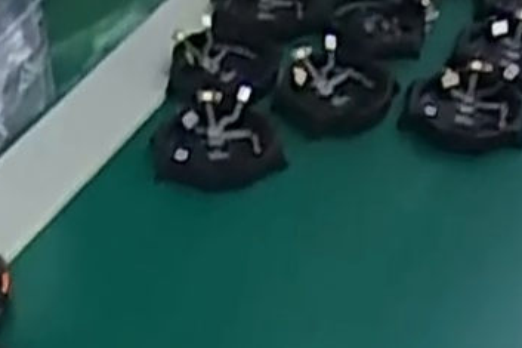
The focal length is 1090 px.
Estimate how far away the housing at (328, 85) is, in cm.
48.7
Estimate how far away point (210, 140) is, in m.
0.455
